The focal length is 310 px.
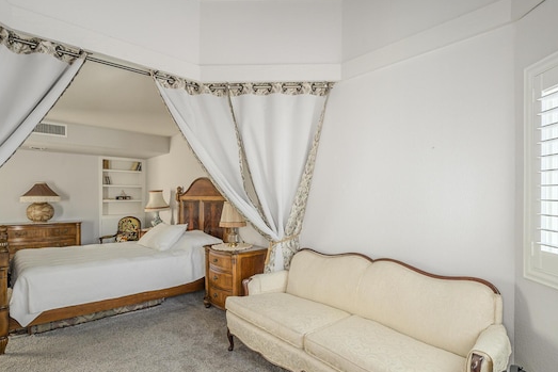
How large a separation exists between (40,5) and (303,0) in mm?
1971

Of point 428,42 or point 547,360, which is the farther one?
point 428,42

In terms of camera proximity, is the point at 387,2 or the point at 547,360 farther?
the point at 387,2

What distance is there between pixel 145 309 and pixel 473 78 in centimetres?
386

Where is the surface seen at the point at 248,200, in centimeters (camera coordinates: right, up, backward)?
(-28, -14, -292)

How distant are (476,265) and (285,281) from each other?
157cm

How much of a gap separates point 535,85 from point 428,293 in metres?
1.33

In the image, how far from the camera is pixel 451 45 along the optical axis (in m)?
2.14

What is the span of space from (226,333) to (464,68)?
293 cm

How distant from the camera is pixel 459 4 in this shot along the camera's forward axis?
2.11 metres

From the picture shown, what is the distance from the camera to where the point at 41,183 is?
18.0 feet

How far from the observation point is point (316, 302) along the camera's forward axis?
8.30 feet

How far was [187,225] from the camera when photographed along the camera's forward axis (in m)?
4.56

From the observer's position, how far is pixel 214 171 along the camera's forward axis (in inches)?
111

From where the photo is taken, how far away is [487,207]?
1.92 m

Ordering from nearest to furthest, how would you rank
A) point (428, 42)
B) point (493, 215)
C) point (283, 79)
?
1. point (493, 215)
2. point (428, 42)
3. point (283, 79)

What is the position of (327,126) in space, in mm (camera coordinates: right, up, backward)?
(464, 569, -3006)

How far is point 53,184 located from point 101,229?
1127 millimetres

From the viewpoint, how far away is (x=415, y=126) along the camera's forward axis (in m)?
2.30

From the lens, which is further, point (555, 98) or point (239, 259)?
point (239, 259)

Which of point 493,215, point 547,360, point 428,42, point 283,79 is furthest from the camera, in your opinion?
point 283,79

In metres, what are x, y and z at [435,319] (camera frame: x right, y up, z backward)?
(0.94, -0.80, -1.82)

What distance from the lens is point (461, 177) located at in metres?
2.04
